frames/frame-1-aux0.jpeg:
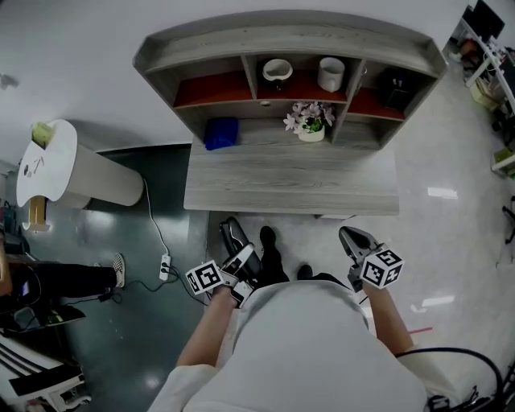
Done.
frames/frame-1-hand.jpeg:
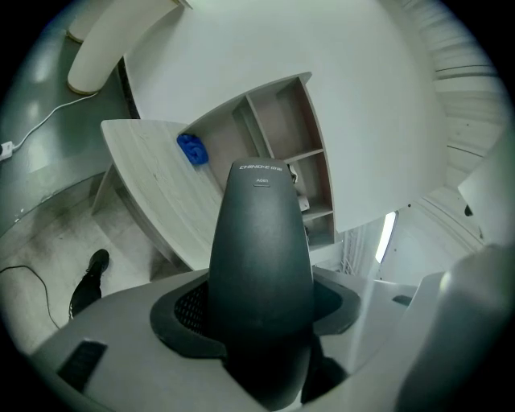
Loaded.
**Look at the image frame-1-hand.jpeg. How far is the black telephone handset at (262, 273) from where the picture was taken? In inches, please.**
2.9 inches

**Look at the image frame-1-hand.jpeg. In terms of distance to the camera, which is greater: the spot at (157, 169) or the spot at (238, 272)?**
the spot at (157, 169)

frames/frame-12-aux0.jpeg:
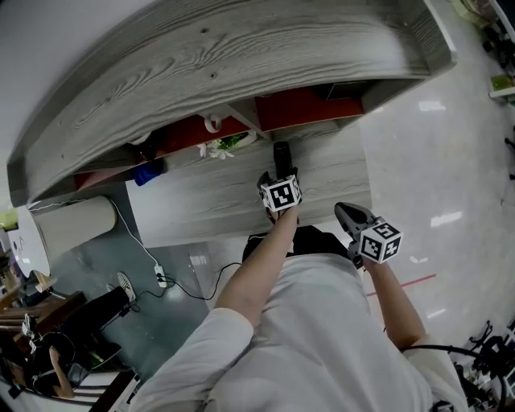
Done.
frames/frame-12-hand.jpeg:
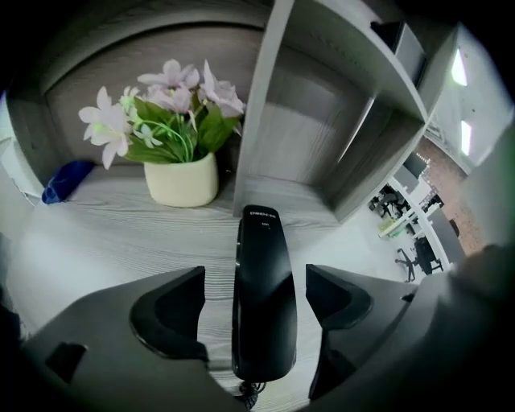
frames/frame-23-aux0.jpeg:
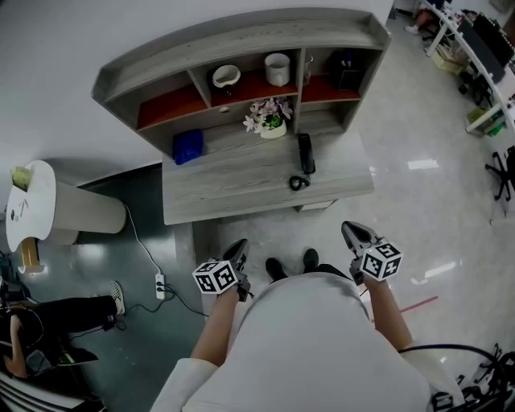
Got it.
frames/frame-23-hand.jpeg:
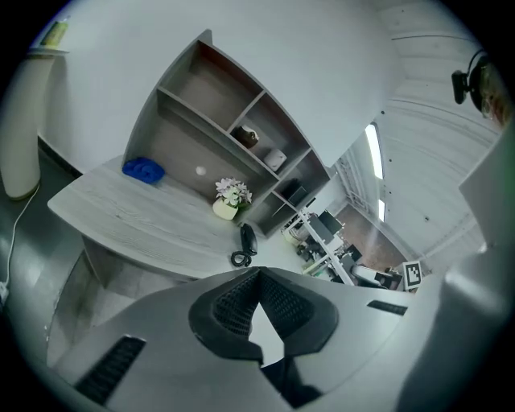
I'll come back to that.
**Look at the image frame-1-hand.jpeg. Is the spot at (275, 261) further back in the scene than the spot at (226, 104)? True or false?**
false

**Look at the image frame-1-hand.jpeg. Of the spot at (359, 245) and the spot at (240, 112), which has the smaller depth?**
the spot at (240, 112)

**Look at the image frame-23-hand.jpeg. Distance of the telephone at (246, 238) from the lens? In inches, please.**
22.2 inches

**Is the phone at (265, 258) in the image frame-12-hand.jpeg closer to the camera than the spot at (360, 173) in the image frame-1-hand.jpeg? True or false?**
true

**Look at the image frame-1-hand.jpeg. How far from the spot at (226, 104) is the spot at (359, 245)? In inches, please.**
172.1 inches

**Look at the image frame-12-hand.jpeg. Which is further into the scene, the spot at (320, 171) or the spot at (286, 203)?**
the spot at (320, 171)

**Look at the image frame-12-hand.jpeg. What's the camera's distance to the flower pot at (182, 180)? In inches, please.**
6.1 inches

